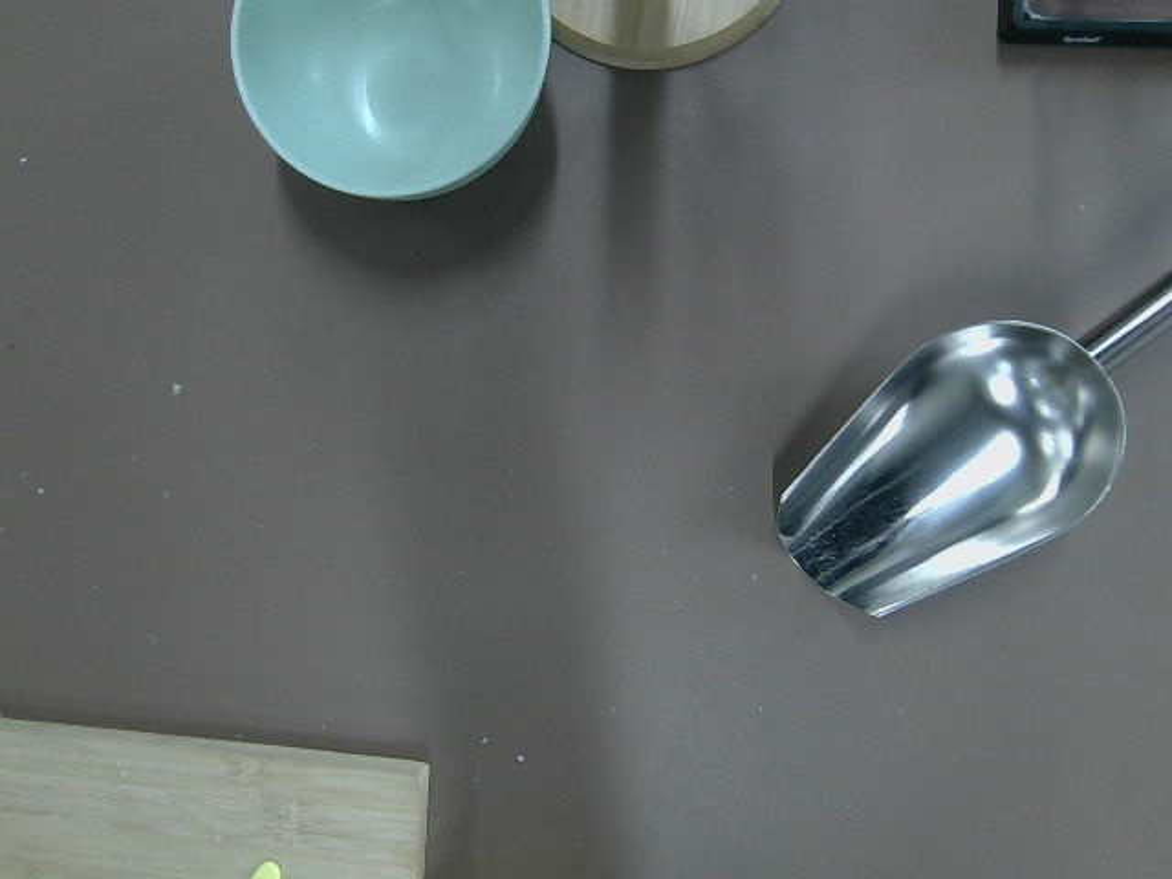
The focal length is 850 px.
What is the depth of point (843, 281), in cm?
38.7
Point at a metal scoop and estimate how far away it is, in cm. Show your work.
Position in the image: (951, 466)
Endpoints: (943, 336), (1038, 542)
Size in pixels = √((1038 - 943)² + (542 - 336)²) = 227 px
Actual size ≈ 9.5 cm
Depth = focal length · actual size / size in pixels = 850 · 9.5 / 227 = 35.6 cm
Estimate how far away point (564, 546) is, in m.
0.399
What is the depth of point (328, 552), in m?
0.408
